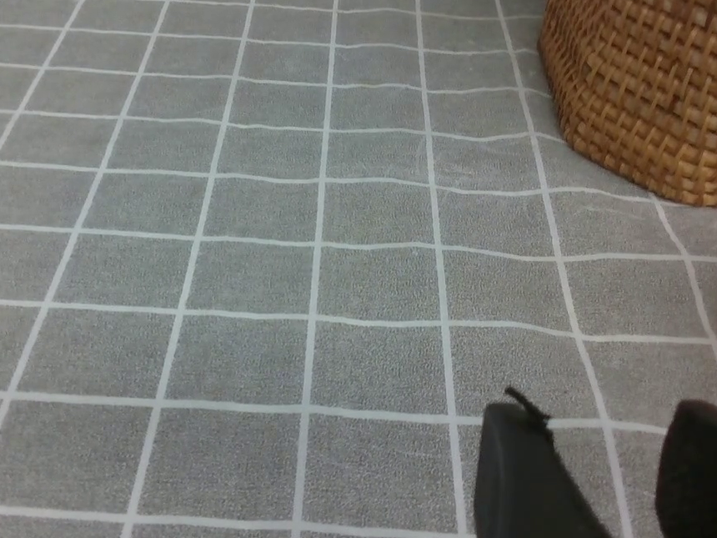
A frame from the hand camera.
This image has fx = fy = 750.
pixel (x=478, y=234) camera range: 12.2in
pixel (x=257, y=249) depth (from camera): 11.6in
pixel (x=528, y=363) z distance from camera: 10.5in
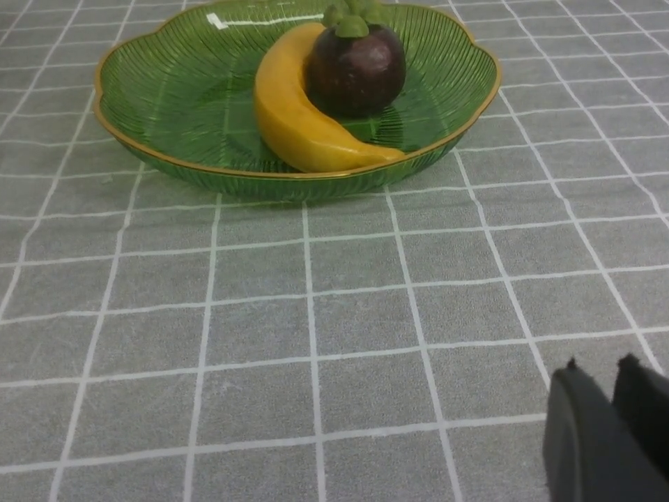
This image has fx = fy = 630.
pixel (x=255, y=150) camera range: 16.0in
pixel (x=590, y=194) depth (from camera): 14.1in
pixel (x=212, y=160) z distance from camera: 15.7in
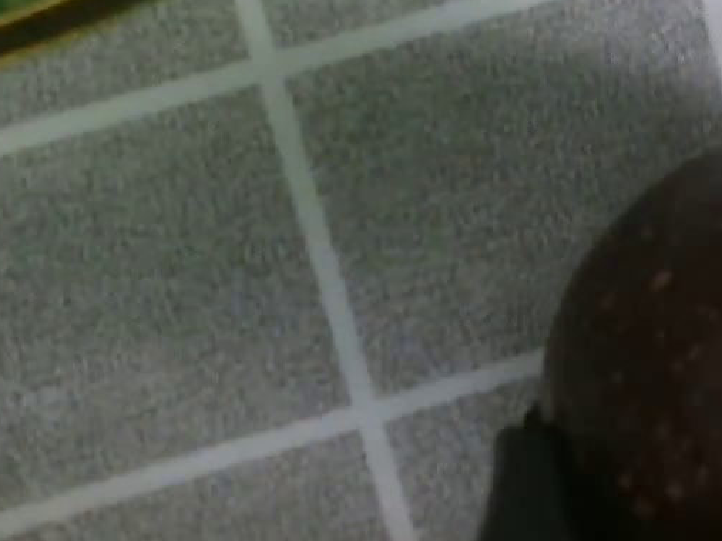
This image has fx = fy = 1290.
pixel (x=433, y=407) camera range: 5.7in
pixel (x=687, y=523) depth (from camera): 3.9in
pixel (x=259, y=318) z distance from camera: 5.5in
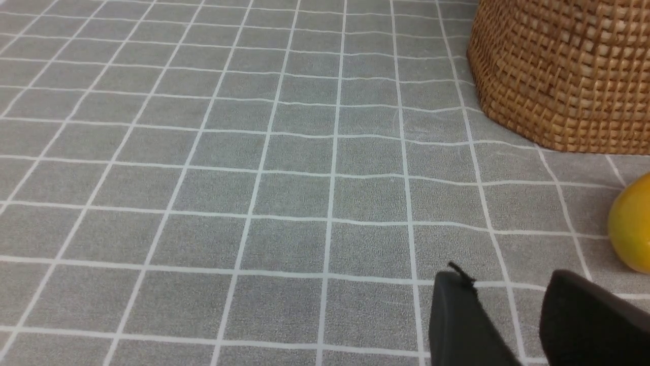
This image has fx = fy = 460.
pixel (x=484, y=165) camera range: 12.3in
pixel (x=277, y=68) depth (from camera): 15.2in
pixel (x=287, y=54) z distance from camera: 15.9in
